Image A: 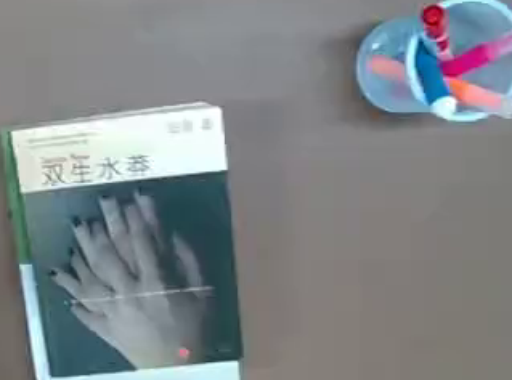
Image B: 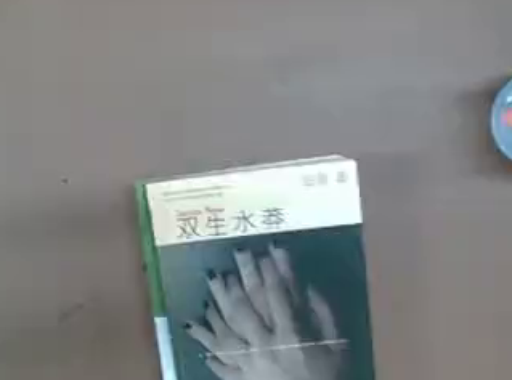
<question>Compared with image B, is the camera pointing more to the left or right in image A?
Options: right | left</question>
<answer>right</answer>
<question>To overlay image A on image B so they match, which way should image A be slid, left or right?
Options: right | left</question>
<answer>right</answer>
